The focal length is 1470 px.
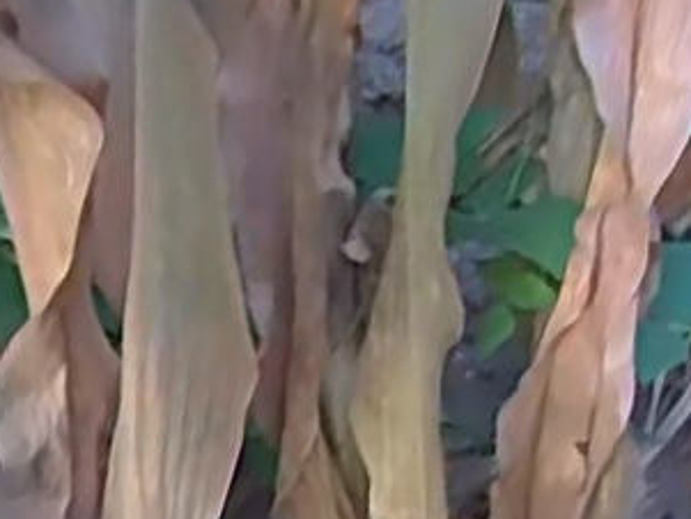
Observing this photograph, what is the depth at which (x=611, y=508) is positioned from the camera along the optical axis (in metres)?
0.946

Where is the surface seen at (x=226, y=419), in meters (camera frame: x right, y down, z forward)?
(-0.049, 0.067, 0.618)

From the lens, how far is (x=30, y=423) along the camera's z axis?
23.87 inches

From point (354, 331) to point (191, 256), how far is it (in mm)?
271

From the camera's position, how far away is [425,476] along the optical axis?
81.9 cm

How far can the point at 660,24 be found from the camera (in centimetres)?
85.5

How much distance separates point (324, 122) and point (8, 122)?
0.701ft

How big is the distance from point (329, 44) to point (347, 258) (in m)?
0.119

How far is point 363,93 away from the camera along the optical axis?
60.07 inches

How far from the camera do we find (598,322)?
3.032ft

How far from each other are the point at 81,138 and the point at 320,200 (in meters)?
0.196

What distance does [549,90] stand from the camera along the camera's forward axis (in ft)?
3.137

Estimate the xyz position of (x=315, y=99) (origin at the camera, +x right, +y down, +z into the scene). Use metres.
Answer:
(-0.014, -0.076, 0.724)

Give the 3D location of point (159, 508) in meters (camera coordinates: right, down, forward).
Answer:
(-0.082, 0.110, 0.652)

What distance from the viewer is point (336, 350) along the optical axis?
819 millimetres

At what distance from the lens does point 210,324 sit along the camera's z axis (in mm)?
585
